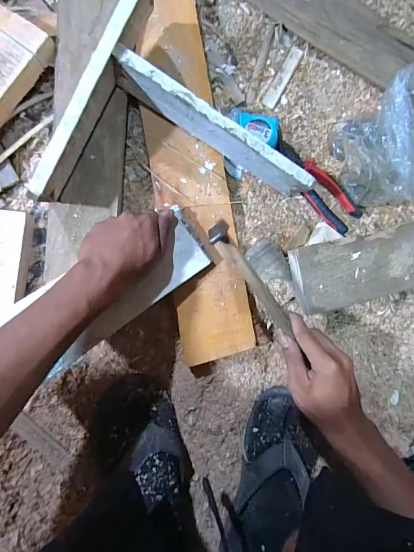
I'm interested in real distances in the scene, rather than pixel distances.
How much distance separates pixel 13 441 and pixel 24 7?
0.599m

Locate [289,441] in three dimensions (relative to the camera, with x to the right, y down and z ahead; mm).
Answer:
(121, 243, 479)

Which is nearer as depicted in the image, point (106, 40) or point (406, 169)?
point (106, 40)

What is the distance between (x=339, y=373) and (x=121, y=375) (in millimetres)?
302

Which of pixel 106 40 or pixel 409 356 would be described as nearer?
pixel 106 40

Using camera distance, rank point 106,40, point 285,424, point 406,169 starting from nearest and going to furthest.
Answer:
1. point 106,40
2. point 406,169
3. point 285,424

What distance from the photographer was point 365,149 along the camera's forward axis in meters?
0.462

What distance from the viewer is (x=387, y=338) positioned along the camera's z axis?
50.8 cm

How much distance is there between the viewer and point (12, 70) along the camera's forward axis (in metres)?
0.405

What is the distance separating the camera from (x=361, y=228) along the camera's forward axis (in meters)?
0.495

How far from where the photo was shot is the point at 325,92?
1.686 ft

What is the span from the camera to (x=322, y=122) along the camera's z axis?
50.9 centimetres

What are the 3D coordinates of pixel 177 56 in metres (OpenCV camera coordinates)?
(-0.041, -0.300, 0.448)

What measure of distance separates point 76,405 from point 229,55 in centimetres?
56.4

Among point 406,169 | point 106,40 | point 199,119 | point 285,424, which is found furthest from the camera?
point 285,424

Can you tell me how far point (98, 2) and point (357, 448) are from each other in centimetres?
61.0

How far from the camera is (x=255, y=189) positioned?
0.484 meters

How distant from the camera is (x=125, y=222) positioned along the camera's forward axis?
1.233 feet

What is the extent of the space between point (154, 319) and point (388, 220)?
1.271 ft

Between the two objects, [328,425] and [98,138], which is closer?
[328,425]

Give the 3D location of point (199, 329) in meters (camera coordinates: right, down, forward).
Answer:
(-0.010, 0.073, 0.445)

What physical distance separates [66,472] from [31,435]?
72mm

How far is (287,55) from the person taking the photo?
506 mm
